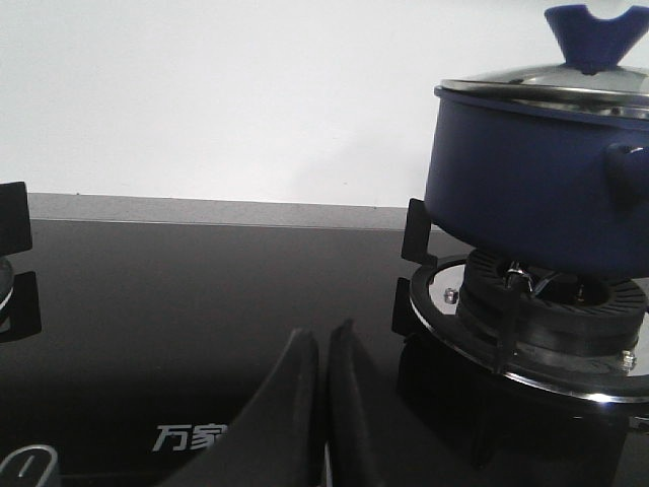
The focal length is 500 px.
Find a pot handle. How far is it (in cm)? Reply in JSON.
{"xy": [627, 161], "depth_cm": 23.0}
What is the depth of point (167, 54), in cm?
50.5
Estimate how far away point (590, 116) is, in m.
0.237
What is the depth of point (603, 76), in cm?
27.0
